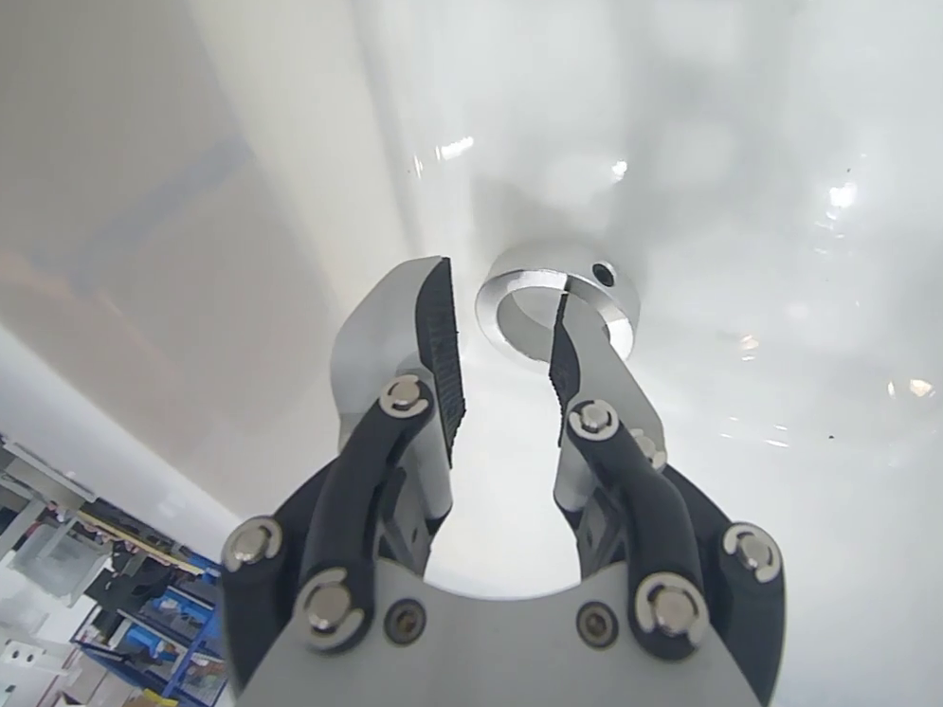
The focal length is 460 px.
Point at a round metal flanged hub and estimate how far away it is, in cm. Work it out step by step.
Pixel: (523, 288)
Opposite edges: (475, 309), (638, 296)
Span in pixels = sqrt((638 - 475)**2 + (309 - 296)**2) = 164 px
True span ~ 4.9 cm
Distance = focal length * true span / span in pixels = 460 * 4.9 / 164 = 13.7 cm
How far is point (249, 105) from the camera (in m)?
0.129
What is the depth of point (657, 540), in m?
0.068
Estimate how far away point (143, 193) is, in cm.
11.2
